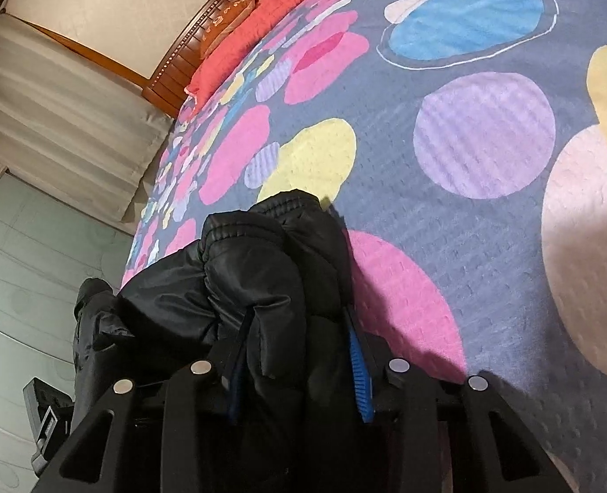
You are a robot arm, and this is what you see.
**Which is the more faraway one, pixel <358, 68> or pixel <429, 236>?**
Pixel <358, 68>.

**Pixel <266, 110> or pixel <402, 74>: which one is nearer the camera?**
Pixel <402, 74>.

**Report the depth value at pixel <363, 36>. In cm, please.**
20.5cm.

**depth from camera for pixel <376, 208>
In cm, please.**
12.6cm.

